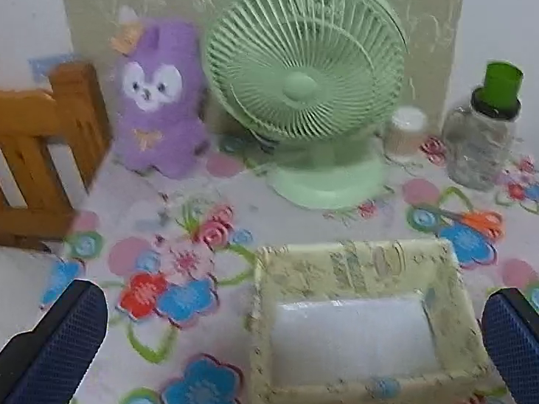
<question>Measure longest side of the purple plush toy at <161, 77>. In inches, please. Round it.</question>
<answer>9in</answer>
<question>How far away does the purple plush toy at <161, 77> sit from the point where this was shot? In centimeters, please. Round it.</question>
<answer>60cm</answer>
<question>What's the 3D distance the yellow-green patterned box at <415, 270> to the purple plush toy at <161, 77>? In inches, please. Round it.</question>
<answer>16in</answer>
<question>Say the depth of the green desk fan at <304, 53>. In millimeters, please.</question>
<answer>423mm</answer>
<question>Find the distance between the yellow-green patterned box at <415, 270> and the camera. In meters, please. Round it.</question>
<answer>0.45m</answer>
